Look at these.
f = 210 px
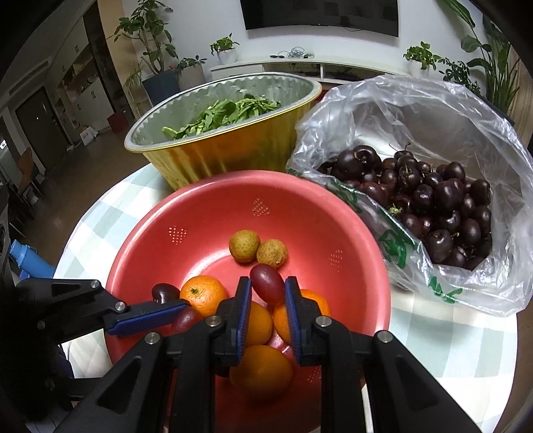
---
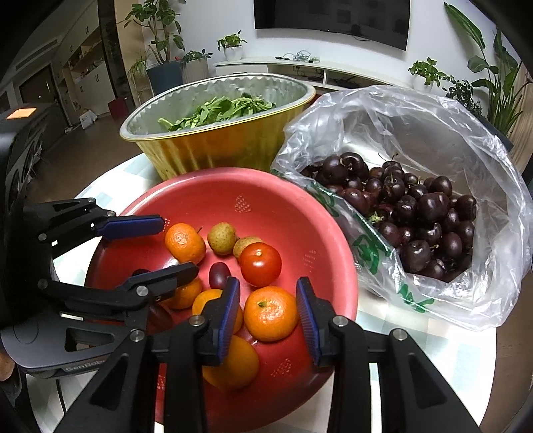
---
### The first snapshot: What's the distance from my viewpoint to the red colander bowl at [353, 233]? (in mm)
123

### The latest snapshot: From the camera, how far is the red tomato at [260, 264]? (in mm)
143

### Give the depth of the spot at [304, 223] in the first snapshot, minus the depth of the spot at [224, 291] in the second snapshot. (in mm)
61

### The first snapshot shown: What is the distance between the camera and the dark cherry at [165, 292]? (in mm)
142

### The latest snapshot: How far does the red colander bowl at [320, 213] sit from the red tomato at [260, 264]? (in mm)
55

